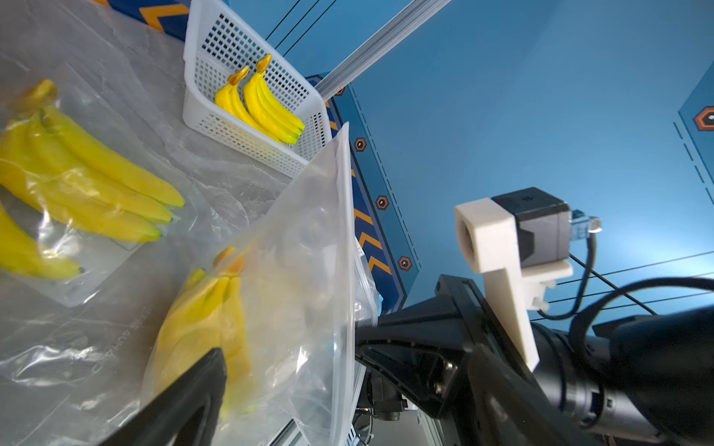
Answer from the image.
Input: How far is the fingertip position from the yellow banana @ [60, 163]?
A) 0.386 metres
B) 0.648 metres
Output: A
